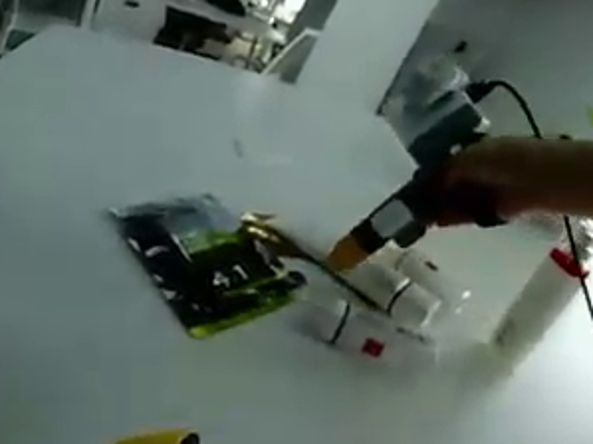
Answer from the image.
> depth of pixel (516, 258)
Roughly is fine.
~0.7 m
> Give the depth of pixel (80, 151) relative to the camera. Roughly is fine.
~0.4 m
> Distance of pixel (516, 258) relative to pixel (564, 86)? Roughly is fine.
~2.5 m
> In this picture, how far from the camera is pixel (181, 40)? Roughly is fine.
~3.4 m
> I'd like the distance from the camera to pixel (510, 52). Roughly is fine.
~2.8 m
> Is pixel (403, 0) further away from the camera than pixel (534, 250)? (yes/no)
yes
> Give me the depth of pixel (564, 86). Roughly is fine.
~2.4 m
